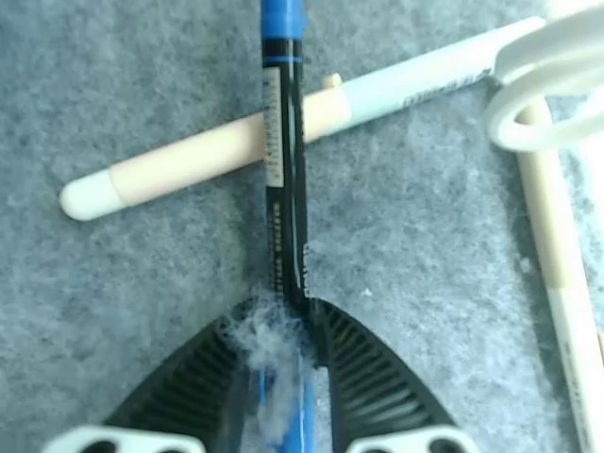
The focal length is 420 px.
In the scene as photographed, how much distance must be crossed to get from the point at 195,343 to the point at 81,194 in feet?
0.161

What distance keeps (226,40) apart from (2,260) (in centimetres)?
8.8

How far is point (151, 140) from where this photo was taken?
12.1 cm

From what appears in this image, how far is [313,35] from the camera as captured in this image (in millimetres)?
123

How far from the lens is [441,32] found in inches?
5.01

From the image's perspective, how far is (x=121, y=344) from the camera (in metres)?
0.124

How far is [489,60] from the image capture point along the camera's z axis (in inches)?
4.69

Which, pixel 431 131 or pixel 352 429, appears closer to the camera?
pixel 352 429

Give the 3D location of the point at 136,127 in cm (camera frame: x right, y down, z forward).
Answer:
(-5.0, -2.8, 12.0)

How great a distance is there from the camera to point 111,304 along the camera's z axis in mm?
123

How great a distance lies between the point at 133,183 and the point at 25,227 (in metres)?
0.036

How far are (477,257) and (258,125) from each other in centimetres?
7.8

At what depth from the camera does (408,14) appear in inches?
4.95

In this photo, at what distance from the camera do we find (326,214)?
128 mm

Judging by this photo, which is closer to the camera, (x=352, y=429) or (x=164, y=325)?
(x=352, y=429)

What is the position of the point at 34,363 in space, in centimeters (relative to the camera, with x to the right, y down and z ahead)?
(-8.0, 3.9, 12.2)

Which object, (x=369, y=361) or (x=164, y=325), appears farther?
(x=164, y=325)

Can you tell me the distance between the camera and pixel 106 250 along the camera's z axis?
0.399ft

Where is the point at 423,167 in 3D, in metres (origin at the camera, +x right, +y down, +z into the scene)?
(0.033, -0.018, 0.129)

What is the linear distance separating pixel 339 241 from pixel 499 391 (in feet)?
0.236
